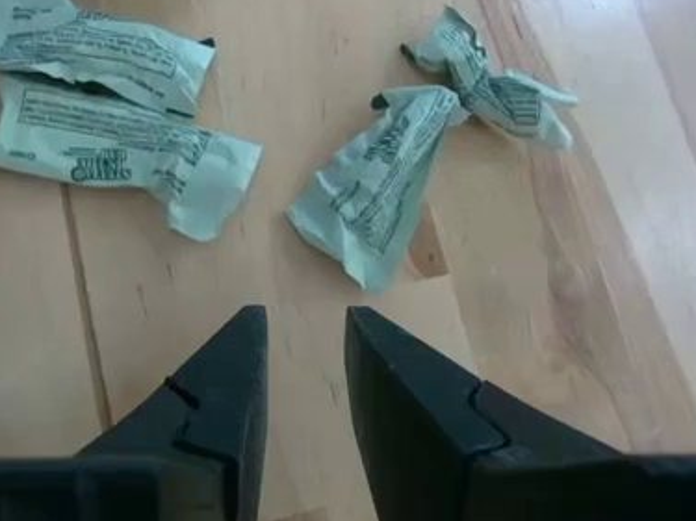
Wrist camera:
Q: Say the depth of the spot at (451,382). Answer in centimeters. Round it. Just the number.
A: 8
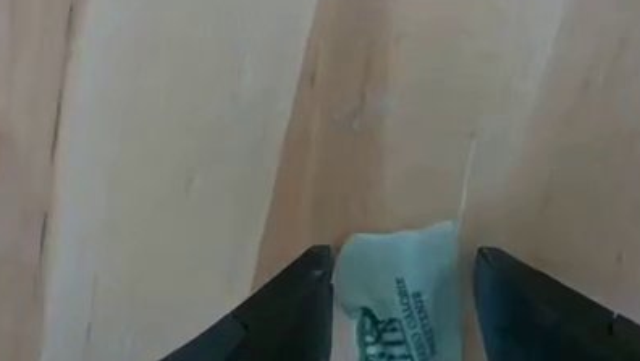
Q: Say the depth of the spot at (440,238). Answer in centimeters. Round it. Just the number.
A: 11
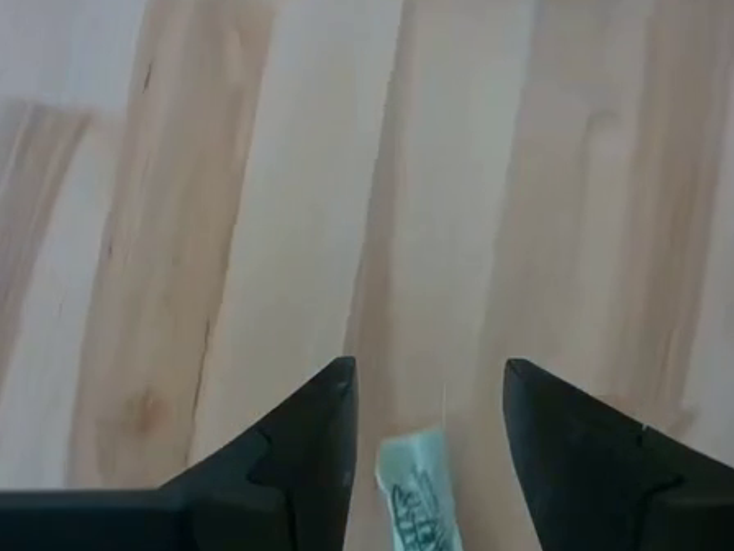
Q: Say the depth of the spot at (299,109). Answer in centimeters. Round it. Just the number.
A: 19
